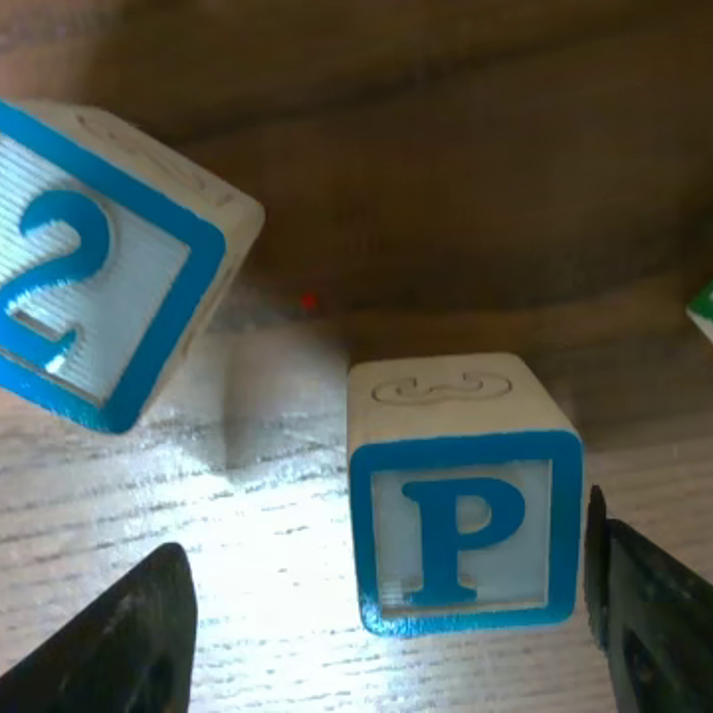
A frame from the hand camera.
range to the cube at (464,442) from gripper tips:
3.1 cm
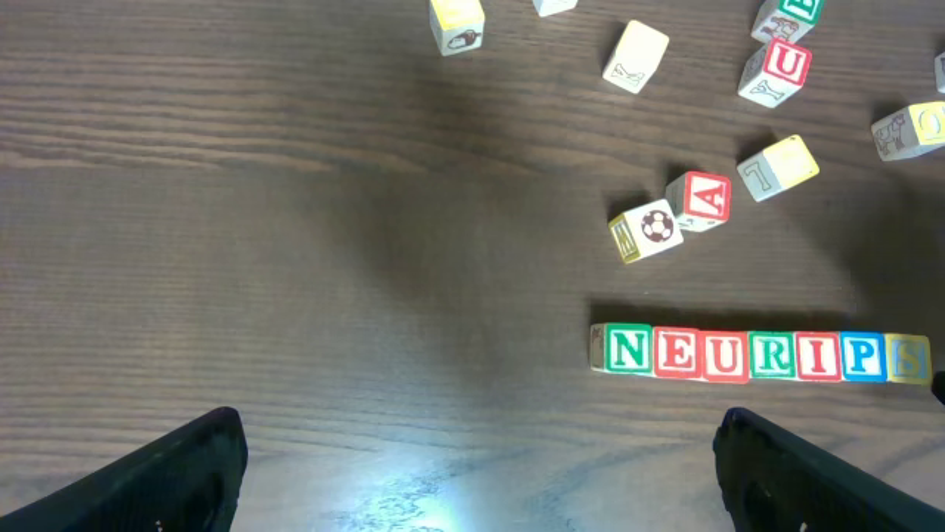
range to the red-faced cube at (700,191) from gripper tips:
26.7 cm
